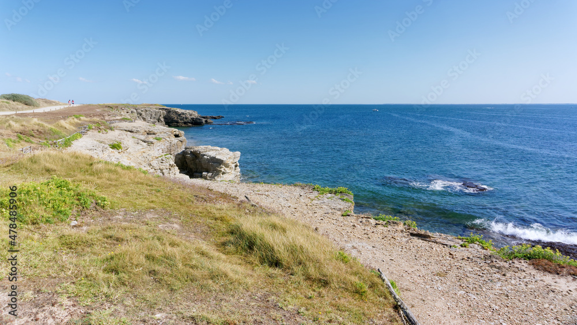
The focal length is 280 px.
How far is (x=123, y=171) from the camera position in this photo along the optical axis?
16.0m

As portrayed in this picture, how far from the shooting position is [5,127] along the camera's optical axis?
76.6 feet

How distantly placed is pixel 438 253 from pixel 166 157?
23369 mm

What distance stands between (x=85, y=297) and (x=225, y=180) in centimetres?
1974

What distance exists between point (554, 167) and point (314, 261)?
38.9 meters

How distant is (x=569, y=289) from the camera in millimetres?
9422

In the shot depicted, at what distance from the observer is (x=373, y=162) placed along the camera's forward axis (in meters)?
36.5

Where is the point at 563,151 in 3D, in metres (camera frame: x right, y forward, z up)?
(41.26, 42.56, 1.65)

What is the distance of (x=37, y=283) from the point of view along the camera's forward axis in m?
6.00

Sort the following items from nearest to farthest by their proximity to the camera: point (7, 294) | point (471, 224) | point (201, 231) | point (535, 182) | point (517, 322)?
point (7, 294), point (517, 322), point (201, 231), point (471, 224), point (535, 182)

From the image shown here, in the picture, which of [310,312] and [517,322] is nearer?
[310,312]

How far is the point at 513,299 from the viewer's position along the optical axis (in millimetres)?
8586

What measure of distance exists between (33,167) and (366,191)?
887 inches

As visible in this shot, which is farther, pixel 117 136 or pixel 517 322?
pixel 117 136

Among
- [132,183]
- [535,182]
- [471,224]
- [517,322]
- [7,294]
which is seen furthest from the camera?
[535,182]

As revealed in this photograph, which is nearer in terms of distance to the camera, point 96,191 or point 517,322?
point 517,322

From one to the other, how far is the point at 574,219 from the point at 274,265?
22654 millimetres

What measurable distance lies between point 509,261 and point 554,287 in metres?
1.78

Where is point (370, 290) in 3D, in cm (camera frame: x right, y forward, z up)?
(217, 755, -341)

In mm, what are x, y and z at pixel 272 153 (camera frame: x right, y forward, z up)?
(-2526, 43562, 1418)

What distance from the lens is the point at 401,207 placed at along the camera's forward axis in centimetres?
2148

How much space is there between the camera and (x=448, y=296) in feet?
27.9

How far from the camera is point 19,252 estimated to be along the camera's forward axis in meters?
6.81
